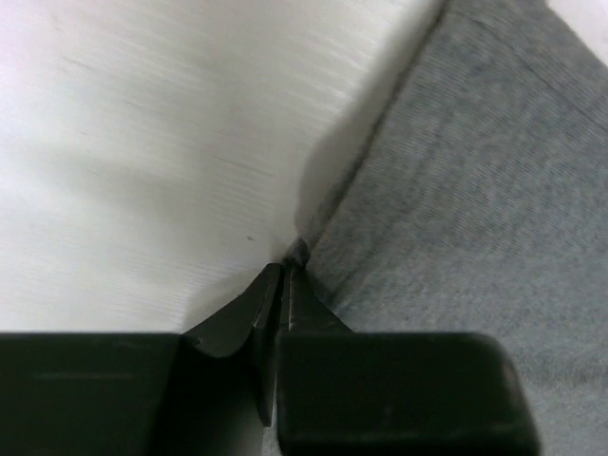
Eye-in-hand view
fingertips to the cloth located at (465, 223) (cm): 6.9
